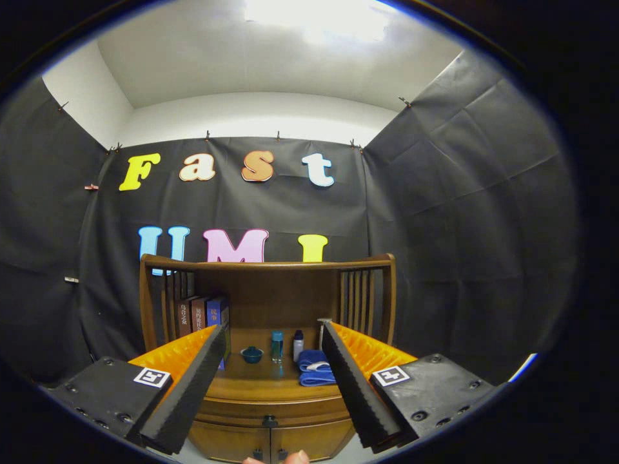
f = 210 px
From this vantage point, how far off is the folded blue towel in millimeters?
464 mm.

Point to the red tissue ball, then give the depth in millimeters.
I can't find the red tissue ball in this picture.

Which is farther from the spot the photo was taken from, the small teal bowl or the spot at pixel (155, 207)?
The spot at pixel (155, 207).

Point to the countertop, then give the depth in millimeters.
(269, 386), 409 mm

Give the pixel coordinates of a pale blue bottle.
(276, 345)

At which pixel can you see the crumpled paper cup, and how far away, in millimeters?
This photo doesn't show any crumpled paper cup.

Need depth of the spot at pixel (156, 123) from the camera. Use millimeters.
1422 mm.

